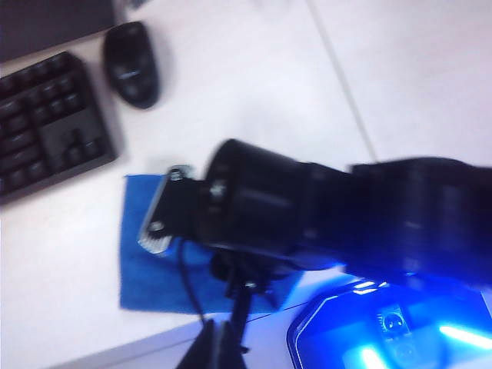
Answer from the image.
Prompt: Which side of the photo is the black keyboard near (54, 134) on, left or right? Format: JSON
Response: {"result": "left"}

Prompt: Treating the picture as a map oriented with north at the top, which is further south: the black mouse near (131, 67) or the bright blue rag near (152, 287)? Format: JSON
Response: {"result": "the bright blue rag"}

Prompt: Which way should the bright blue rag near (152, 287) slide to get closer to the centre of the photo, left or right? Format: JSON
Response: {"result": "right"}

